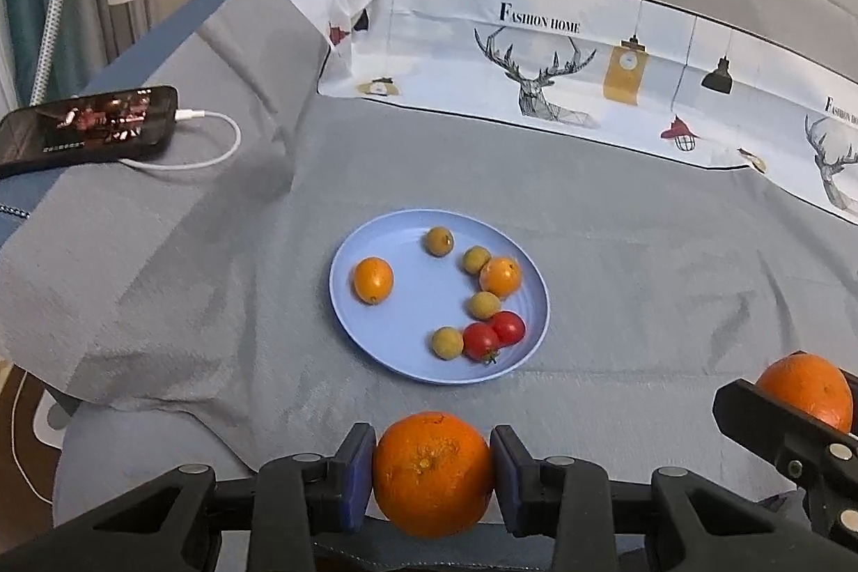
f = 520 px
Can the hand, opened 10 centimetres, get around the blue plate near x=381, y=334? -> no
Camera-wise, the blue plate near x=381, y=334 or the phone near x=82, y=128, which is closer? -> the phone
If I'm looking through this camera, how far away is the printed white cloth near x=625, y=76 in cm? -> 72.8 centimetres
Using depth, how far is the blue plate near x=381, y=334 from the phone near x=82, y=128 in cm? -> 29.3 centimetres
